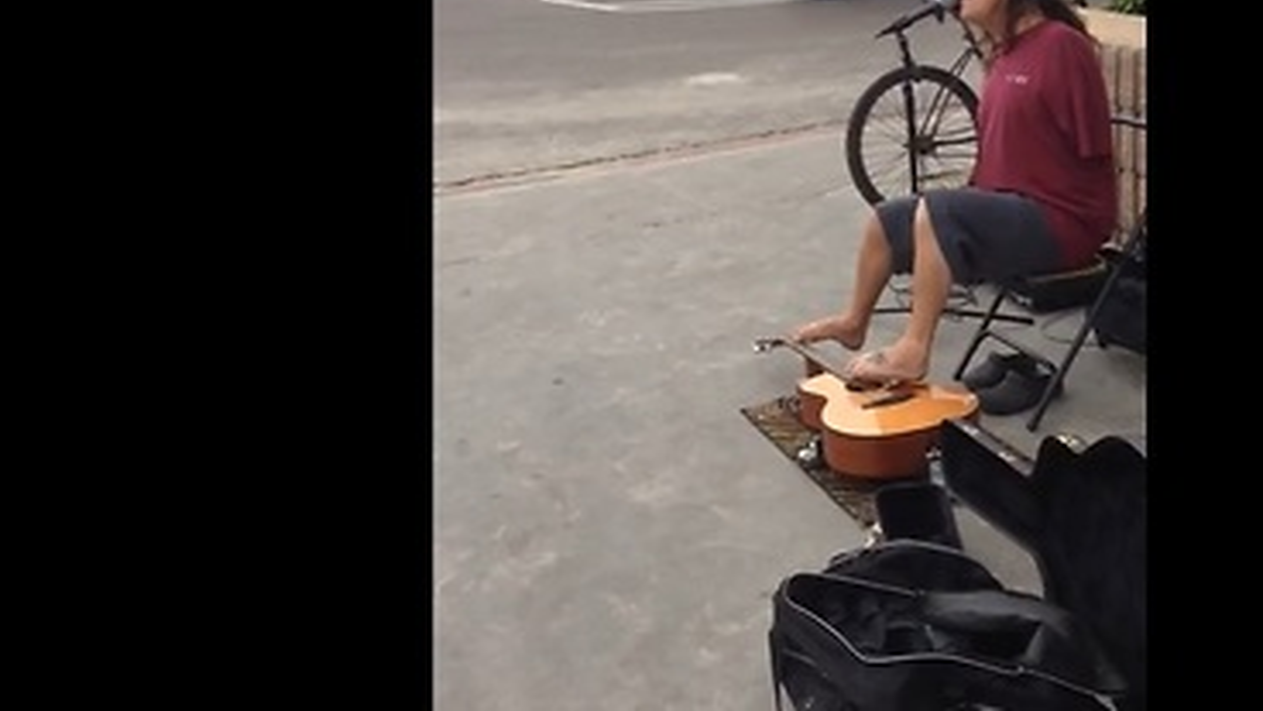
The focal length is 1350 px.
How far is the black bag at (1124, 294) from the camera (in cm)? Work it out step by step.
Endpoints: (1143, 233), (1143, 356)
Actual size ≈ 32.9 cm
Size in pixels = 356 - 233 = 123 px
Distance from the camera = focal length · actual size / size in pixels = 1350 · 32.9 / 123 = 361.1 cm
